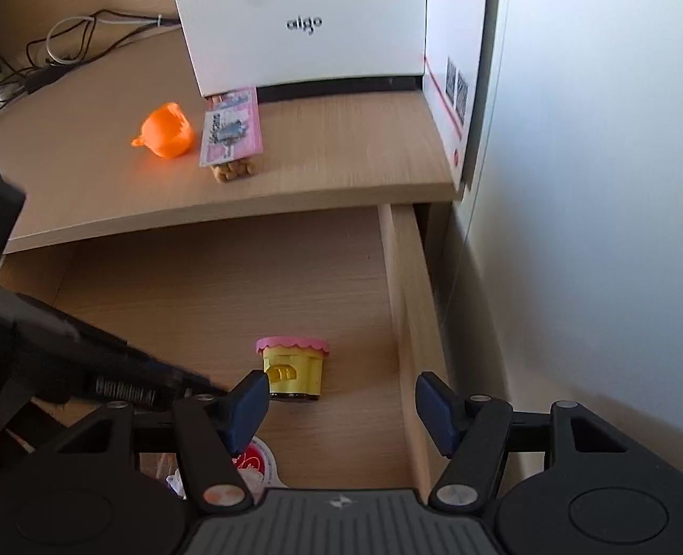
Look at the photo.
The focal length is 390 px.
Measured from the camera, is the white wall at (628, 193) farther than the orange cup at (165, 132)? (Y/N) N
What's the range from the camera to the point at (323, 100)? About 34.1 centimetres
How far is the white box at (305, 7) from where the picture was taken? About 27.7 centimetres
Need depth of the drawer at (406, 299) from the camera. About 22.6 centimetres
